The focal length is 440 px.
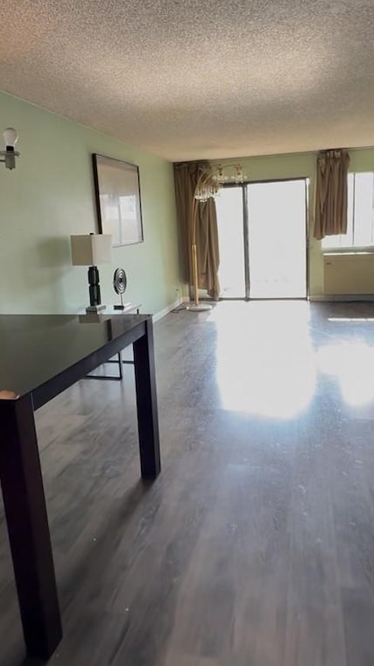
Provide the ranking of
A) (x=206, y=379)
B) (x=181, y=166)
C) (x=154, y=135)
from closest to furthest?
(x=206, y=379), (x=154, y=135), (x=181, y=166)

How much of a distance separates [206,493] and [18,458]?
46.8 inches

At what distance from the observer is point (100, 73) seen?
2830 mm

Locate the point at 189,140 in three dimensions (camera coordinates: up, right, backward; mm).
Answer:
(2327, 32, -5214)

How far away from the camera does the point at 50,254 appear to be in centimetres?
382

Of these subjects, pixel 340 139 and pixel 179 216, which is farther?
pixel 179 216

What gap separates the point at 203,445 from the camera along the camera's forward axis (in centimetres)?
282

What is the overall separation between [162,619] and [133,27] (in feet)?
8.60

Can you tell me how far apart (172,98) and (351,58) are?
1388 millimetres

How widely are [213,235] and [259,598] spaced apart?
620 centimetres

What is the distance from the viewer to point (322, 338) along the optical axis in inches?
198

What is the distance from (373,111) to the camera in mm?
4176

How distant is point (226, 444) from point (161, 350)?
2.21 metres

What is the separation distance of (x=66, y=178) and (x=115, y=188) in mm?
986

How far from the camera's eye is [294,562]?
185 centimetres

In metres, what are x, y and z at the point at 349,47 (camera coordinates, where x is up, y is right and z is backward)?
(1.72, 0.98, -2.55)

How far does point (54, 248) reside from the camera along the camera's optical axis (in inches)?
153

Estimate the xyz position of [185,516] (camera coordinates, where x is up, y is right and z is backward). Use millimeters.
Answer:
(-863, -7, -2165)

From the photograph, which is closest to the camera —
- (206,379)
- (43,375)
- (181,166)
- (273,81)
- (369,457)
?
(43,375)

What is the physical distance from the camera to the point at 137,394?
2440 millimetres

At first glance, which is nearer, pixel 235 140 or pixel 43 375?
pixel 43 375

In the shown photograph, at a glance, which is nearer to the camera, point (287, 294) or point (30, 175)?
point (30, 175)

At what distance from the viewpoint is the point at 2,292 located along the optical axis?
3.23 metres
